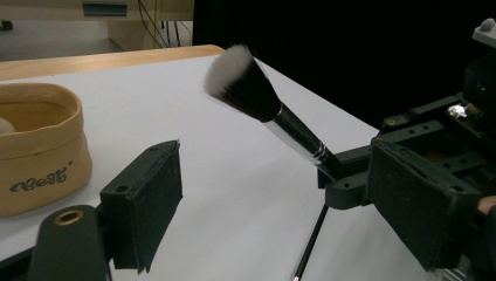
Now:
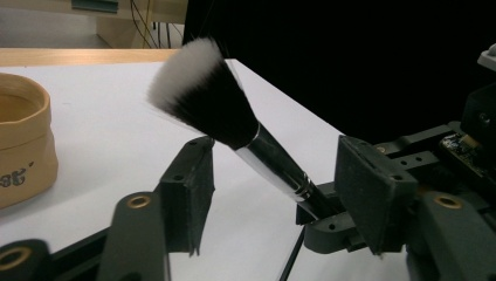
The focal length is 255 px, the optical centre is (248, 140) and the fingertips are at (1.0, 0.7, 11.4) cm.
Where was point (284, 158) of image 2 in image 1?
[303, 129]
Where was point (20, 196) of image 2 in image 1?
[63, 191]
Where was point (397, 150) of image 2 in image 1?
[406, 121]
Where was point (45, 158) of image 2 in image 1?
[81, 157]
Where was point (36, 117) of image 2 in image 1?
[72, 120]
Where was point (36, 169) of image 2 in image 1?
[75, 167]
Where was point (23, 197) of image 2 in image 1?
[66, 192]
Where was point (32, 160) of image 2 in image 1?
[71, 160]
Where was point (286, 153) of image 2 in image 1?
[304, 125]
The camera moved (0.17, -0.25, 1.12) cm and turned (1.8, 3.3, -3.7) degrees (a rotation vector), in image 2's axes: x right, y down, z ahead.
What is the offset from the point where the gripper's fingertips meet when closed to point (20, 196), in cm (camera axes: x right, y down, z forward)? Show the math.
In image 1: (63, 191)
Lens distortion: small
Without the rotation = (63, 191) rotated by (-1.8, -3.3, 3.7) degrees = (35, 189)
Parallax in x = 35 − 20 = 15 px
Pixels from centre = 35 − 248 = -213 px
Depth = (focal length × move right − pixels from centre × move ahead) ÷ parallax = (255 × 0.17 − (-213) × 1.12) ÷ 15 = (43.35 − (-238.56)) ÷ 15 = 281.91 ÷ 15 = 18.8 cm
Right of the camera ≈ -17.0 cm
Down from the camera ≈ 4.1 cm
Offset = (right, down, depth) − fingertips = (-17.0, 4.1, 18.8) − (1.0, 0.7, 11.4) = (-18.0, 3.4, 7.4) cm
Between the fingers? no
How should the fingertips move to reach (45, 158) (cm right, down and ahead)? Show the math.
In image 1: (81, 157)
Lens distortion: small
Without the rotation = (81, 157) rotated by (-1.8, -3.3, 3.7) degrees = (58, 154)
Parallax in x = 58 − 45 = 13 px
Pixels from centre = 58 − 248 = -190 px
Depth = (focal length × move right − pixels from centre × move ahead) ÷ parallax = (255 × 0.17 − (-190) × 1.12) ÷ 13 = (43.35 − (-212.8)) ÷ 13 = 256.15 ÷ 13 = 19.7 cm
Right of the camera ≈ -15.9 cm
Down from the camera ≈ 1.4 cm
Offset = (right, down, depth) − fingertips = (-15.9, 1.4, 19.7) − (1.0, 0.7, 11.4) = (-16.9, 0.7, 8.3) cm
Between the fingers? no
